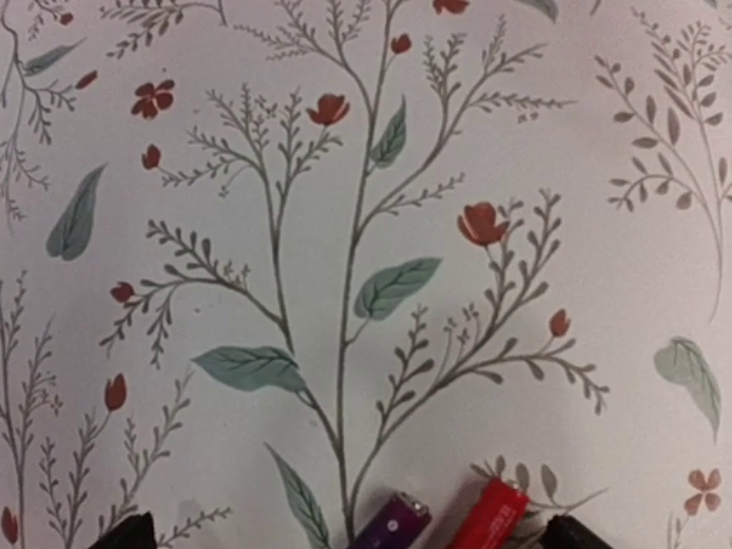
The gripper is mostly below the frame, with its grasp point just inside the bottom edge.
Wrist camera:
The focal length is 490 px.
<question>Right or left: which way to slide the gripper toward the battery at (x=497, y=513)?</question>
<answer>right</answer>
